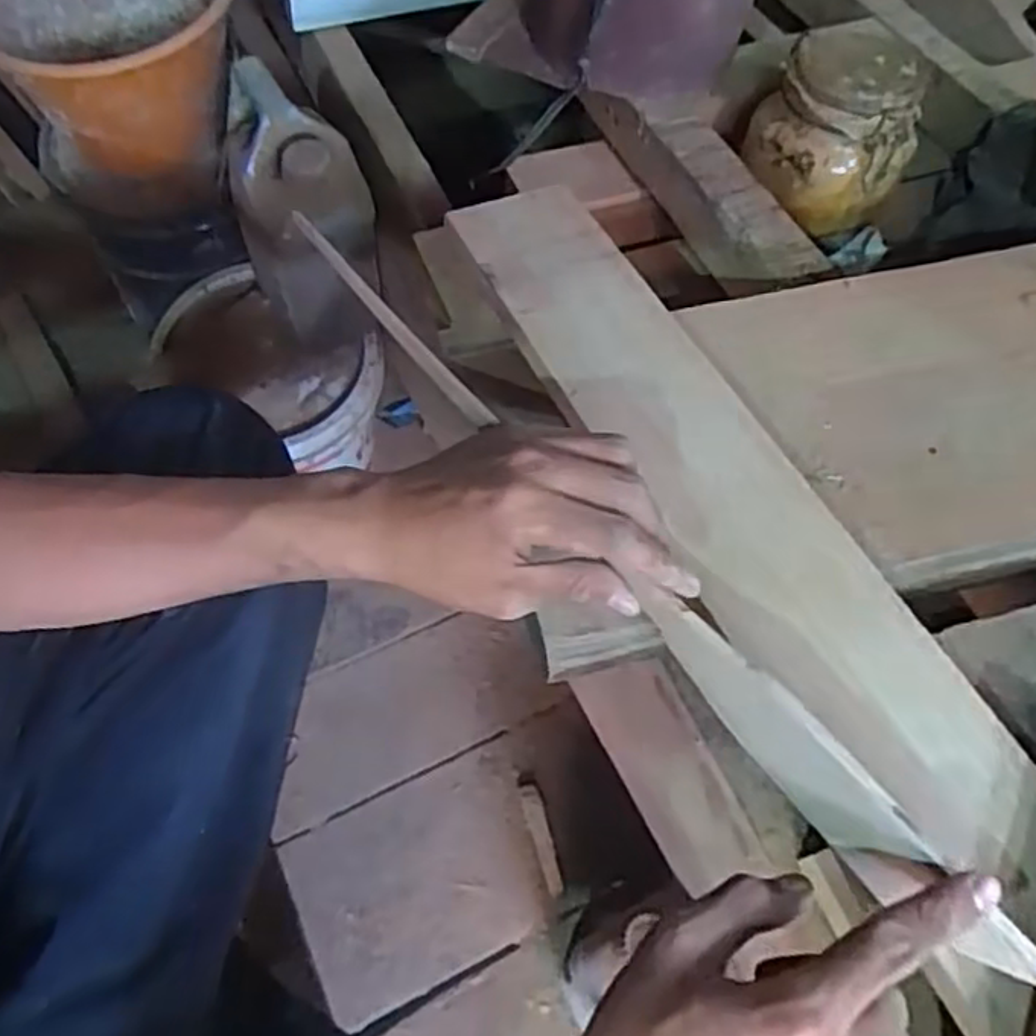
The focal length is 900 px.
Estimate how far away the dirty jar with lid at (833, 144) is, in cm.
70.6
